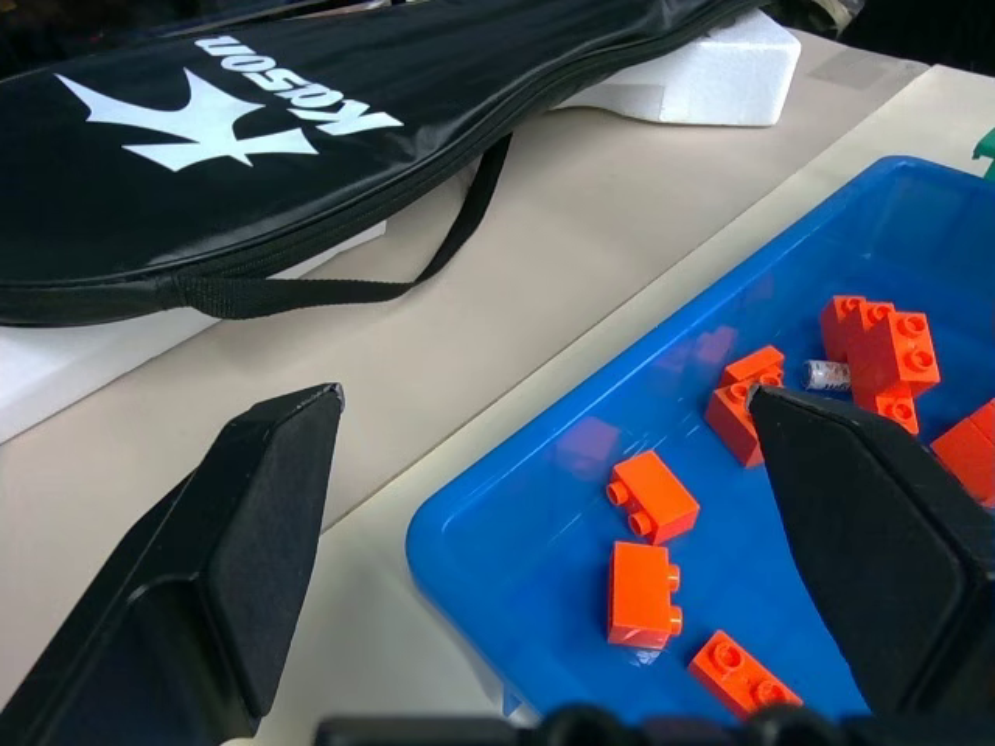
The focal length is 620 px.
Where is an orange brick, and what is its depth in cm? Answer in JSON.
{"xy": [723, 667], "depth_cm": 17.9}
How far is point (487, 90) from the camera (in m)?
0.296
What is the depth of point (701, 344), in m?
0.238
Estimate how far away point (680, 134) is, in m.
0.472
